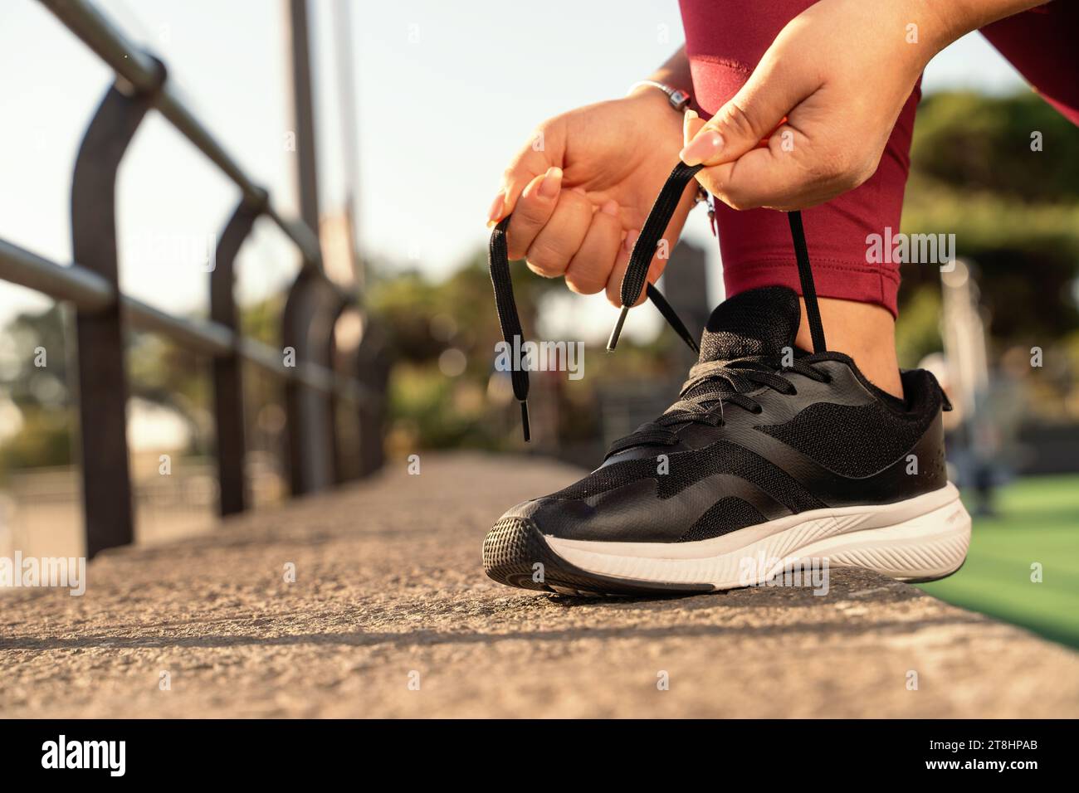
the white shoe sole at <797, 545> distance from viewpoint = 33 in
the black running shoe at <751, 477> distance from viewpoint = 33 in
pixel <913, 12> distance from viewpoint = 32 in
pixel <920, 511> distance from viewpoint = 36 in
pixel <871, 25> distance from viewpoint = 31 in
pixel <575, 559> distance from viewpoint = 31 in
